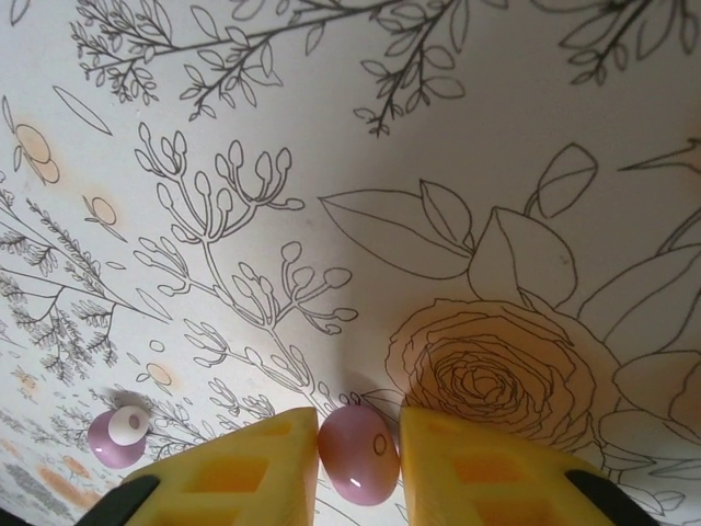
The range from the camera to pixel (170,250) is 9 cm.
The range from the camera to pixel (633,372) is 6 cm.
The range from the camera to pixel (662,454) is 7 cm.
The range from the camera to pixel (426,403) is 9 cm.
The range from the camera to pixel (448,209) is 6 cm.
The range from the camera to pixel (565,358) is 7 cm.
